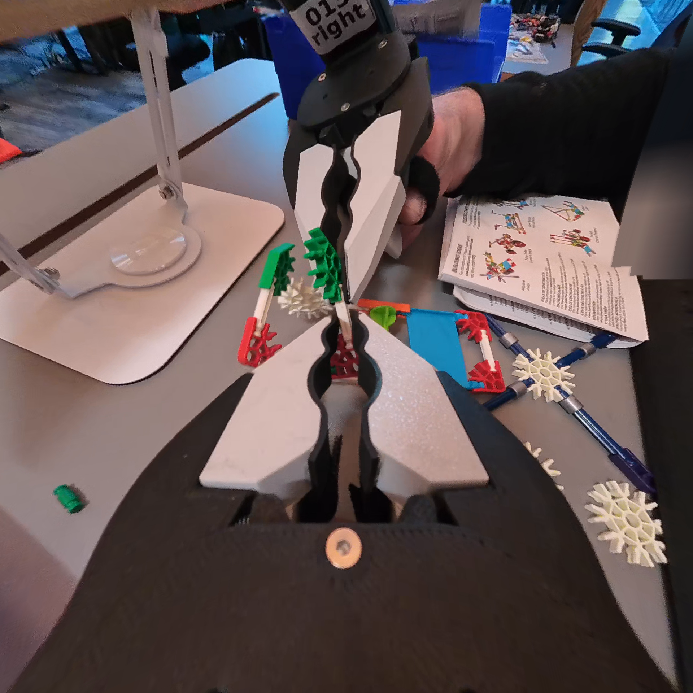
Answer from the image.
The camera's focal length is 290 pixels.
[request] Could you figure out which of the point at (353, 620) and the point at (57, 512) is farther away?
[reply] The point at (57, 512).
[request] What distance separates the point at (137, 393) from the camera in mm?
[reply] About 194 millimetres.
[request] How far is the point at (593, 535) from where the picture was taken in mm?
[reply] About 152 millimetres.
[request] What is the depth value of the point at (42, 293) in mm?
[reply] About 238 millimetres.
[request] In three-dimensional space, how far apart are the point at (137, 393) and the point at (502, 410) in mm?
[reply] About 241 millimetres.
[request] How far is the point at (502, 410) from where the picture was taken in mm?
[reply] About 189 millimetres.
[request] Check whether the distance from the camera to the point at (28, 627) is below 300 millimetres. Reply YES or NO.
[reply] YES.
